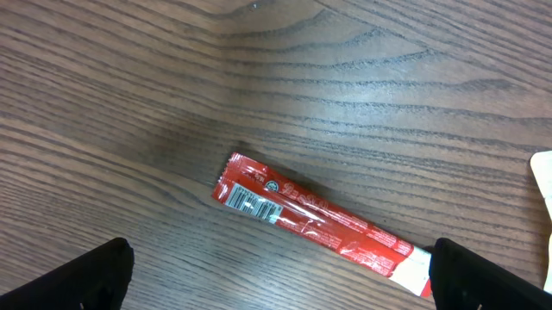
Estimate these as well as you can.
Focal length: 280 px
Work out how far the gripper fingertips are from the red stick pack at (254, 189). approx. 3.0 inches
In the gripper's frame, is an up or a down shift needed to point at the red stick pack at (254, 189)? down
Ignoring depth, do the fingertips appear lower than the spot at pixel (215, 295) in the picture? no
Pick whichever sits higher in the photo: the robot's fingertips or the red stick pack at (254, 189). the red stick pack at (254, 189)
